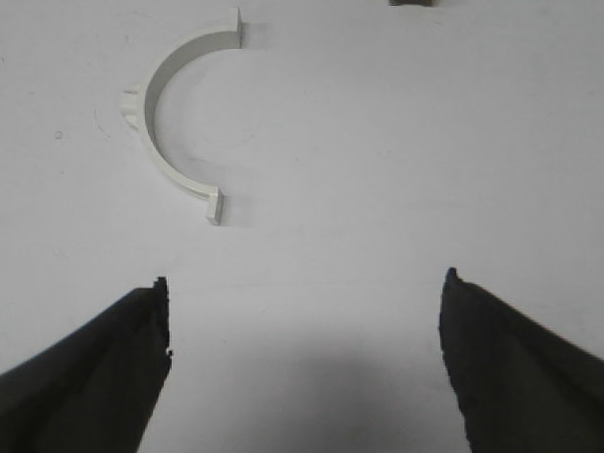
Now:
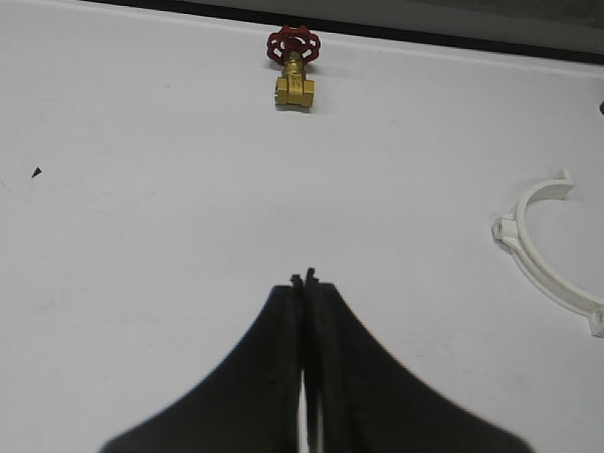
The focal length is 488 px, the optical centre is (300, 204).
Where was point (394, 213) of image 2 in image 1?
[535, 150]
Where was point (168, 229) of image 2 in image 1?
[272, 179]
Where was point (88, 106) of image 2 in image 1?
[174, 18]
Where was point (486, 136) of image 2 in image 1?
out of view
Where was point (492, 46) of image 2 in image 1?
out of view
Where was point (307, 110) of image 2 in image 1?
[430, 3]
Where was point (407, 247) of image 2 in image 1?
[546, 198]
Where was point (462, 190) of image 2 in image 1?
out of view
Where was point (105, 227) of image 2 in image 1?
[208, 178]
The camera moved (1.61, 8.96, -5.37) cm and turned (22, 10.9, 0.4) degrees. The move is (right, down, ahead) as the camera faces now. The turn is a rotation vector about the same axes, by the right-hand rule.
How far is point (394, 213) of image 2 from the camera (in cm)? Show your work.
Same point in image 1: (535, 150)
Lens distortion: small
With the camera's turn undone = (535, 150) rotated by (-22, -10.9, -0.4) degrees = (434, 337)
Disparity in y = 337 - 213 = 124 px
Pixels from centre = 337 - 204 = 133 px
Depth = (focal length * move down - pixels from centre * move ahead) / disparity = (488 * 8.96 - 133 * (-5.37)) / 124 = (4372.48 - (-714.21)) / 124 = 5086.69 / 124 = 41.0 cm
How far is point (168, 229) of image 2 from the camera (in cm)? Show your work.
Same point in image 1: (272, 179)
Lens distortion: small
With the camera's turn undone = (272, 179) rotated by (-22, -10.9, -0.4) degrees = (172, 376)
Disparity in y = 376 - 229 = 147 px
Pixels from centre = 376 - 204 = 172 px
Depth = (focal length * move down - pixels from centre * move ahead) / disparity = (488 * 8.96 - 172 * (-5.37)) / 147 = (4372.48 - (-923.64)) / 147 = 5296.12 / 147 = 36.0 cm
